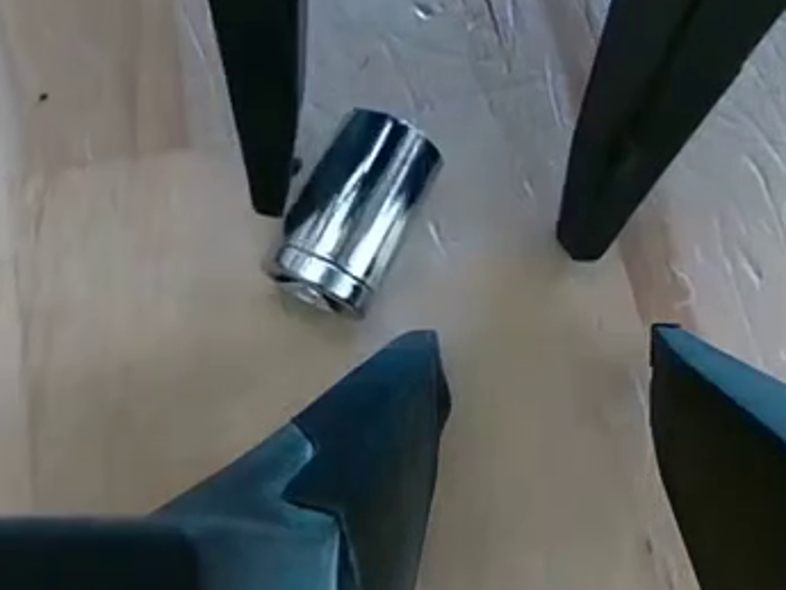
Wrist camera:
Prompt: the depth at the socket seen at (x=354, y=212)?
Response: Approx. 10.3 cm.

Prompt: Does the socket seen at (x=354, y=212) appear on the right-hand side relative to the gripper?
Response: No.

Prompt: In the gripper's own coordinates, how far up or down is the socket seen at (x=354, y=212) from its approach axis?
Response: Up by 2.2 cm.

